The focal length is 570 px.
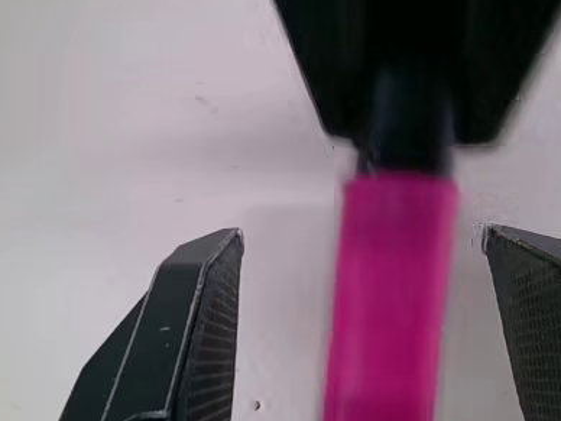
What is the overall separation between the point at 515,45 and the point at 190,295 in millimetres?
50

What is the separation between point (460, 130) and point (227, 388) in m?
0.048

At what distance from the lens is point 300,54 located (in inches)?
2.69

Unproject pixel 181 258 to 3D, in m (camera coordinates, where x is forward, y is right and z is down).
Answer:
(0.080, -0.014, 0.007)

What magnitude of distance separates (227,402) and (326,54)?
0.050 meters

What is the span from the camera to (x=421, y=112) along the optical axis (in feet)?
0.245

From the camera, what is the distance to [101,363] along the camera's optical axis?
6.5 cm

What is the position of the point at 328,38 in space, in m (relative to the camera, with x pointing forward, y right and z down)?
(0.065, 0.006, -0.020)

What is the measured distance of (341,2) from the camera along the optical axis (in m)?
0.062

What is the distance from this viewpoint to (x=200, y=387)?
0.070 meters

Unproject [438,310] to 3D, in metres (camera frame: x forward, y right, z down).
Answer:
(0.078, 0.022, 0.014)

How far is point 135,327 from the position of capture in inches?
2.70

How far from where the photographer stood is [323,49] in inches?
2.62

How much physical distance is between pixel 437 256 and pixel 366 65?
0.088ft

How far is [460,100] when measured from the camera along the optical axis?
0.239 feet

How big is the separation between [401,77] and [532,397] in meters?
0.051

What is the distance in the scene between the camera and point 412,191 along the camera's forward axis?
0.077 meters
